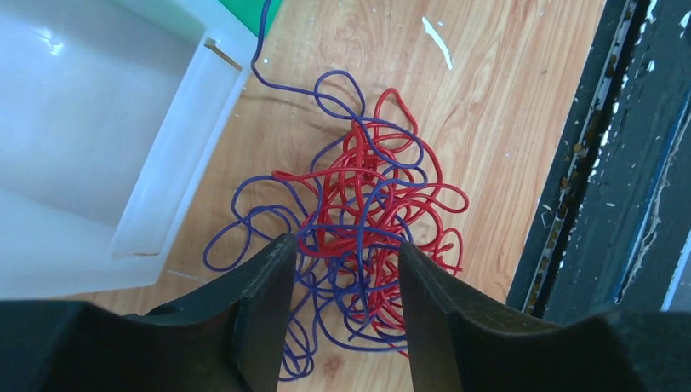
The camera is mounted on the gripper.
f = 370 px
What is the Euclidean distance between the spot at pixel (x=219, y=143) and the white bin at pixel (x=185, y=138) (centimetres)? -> They're about 4.1 cm apart.
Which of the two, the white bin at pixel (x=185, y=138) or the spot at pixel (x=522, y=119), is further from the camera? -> It would be the spot at pixel (x=522, y=119).
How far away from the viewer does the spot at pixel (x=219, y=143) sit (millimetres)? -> That's 194 mm.
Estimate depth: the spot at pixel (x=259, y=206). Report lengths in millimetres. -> 204 mm from the camera.
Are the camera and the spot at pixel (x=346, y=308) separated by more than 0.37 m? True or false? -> false
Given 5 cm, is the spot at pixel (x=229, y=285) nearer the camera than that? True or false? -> false
